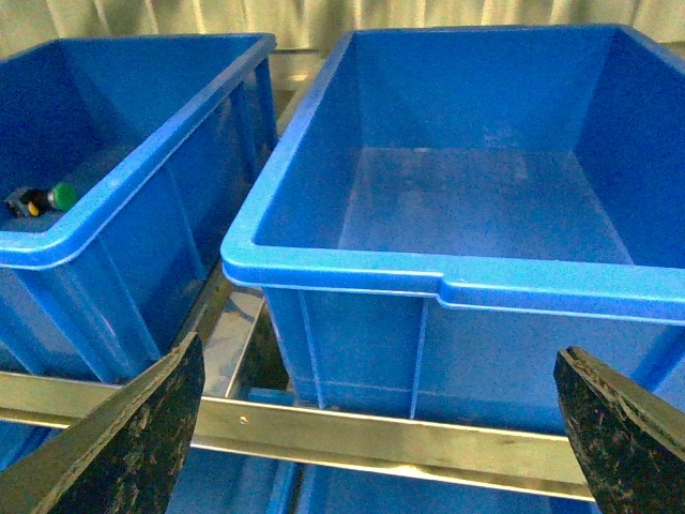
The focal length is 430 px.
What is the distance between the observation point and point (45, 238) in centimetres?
24.5

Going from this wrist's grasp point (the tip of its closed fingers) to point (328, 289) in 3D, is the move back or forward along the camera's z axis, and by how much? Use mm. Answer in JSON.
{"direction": "forward", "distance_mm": 114}

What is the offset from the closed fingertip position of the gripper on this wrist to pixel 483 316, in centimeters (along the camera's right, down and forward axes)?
(6.5, 0.6, 12.1)

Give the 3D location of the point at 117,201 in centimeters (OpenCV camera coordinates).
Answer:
(-15.1, -4.1, 28.3)

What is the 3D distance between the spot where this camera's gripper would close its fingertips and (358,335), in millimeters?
158

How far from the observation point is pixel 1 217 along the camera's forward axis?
553mm

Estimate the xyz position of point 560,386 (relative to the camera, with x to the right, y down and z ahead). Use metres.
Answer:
(0.051, 0.029, 0.100)

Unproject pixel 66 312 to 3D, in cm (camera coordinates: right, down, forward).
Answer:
(-18.5, 3.3, 28.4)

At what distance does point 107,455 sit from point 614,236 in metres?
0.552

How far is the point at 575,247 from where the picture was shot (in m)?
0.478

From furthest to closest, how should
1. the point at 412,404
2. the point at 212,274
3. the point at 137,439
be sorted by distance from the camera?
the point at 212,274, the point at 412,404, the point at 137,439

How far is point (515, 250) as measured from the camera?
0.484m

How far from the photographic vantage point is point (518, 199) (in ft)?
1.827

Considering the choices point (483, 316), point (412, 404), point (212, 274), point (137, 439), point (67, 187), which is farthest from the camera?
point (67, 187)

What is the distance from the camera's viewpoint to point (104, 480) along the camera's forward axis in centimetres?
6.6

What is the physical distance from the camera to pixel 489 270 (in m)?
0.197

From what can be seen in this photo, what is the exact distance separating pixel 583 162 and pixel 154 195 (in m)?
0.557

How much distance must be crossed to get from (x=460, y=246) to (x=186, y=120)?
12.45 inches

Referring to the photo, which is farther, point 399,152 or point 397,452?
point 399,152

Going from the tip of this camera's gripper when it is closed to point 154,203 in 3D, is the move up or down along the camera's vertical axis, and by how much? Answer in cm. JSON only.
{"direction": "up", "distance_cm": 6.9}

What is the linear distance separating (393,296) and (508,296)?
0.193 feet

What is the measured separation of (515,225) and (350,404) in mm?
324

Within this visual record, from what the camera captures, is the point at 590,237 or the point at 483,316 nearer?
the point at 483,316

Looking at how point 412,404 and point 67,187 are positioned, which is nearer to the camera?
point 412,404

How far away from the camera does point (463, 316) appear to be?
0.224m

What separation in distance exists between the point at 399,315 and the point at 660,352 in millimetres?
140

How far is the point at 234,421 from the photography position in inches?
13.36
